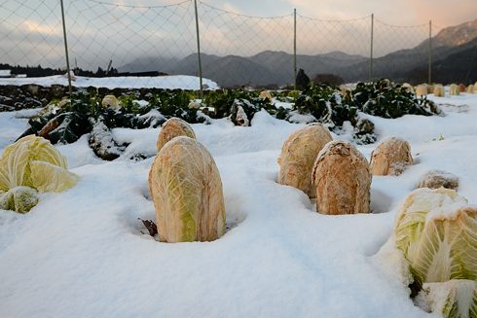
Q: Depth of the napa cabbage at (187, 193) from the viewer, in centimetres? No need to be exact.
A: 98 cm
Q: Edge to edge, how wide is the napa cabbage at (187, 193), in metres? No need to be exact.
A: 0.18 m
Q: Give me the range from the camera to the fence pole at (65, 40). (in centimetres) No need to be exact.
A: 432 cm
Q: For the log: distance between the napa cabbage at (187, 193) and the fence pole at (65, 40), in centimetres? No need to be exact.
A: 400 cm
